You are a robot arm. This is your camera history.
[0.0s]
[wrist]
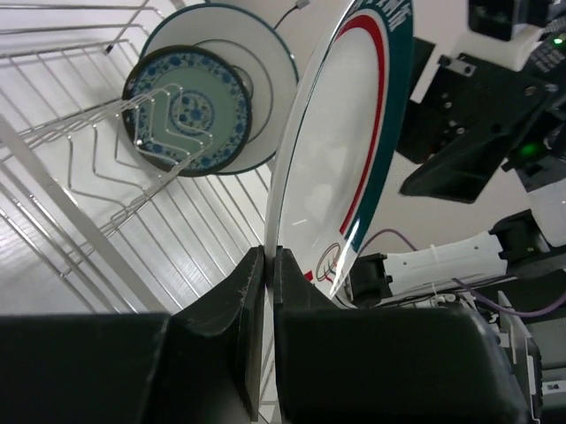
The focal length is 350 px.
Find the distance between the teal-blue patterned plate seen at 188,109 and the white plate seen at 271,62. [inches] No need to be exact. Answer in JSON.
{"result_in": 5}
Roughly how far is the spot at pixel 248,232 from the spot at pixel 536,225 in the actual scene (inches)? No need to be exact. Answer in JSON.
{"result_in": 18}
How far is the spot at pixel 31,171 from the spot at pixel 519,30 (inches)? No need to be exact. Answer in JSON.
{"result_in": 14}
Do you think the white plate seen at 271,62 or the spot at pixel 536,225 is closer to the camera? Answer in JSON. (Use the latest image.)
{"result": "white plate seen at 271,62"}
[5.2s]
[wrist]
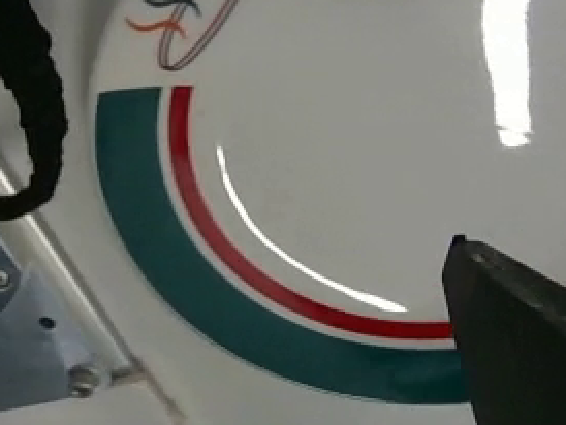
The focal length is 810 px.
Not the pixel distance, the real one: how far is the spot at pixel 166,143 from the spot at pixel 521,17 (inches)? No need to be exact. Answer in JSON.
{"result_in": 4}
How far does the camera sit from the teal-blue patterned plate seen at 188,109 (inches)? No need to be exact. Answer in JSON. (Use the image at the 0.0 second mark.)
{"result_in": 16}
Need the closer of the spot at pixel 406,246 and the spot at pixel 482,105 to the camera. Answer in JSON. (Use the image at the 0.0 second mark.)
{"result": "spot at pixel 482,105"}
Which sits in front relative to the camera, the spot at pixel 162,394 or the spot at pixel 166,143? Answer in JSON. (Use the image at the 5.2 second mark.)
{"result": "spot at pixel 166,143"}
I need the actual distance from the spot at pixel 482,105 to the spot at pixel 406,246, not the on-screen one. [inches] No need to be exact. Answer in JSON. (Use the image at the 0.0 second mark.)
{"result_in": 31}
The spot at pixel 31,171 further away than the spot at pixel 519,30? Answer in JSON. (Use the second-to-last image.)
{"result": false}
